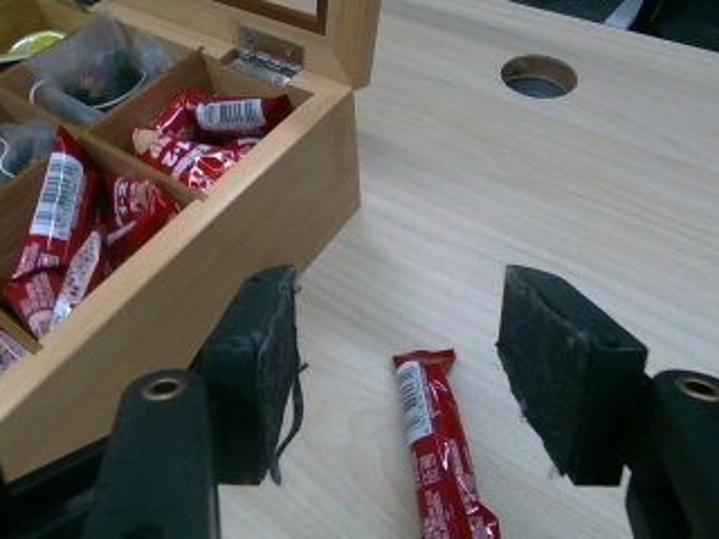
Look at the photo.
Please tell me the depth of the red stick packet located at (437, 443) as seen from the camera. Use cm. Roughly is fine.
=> ~17 cm
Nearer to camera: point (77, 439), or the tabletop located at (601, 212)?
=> point (77, 439)
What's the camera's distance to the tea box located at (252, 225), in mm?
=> ~188 mm
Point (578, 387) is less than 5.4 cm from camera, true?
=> nope
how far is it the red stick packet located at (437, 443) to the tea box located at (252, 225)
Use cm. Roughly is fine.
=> ~10 cm
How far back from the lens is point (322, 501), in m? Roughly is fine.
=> ~0.18 m
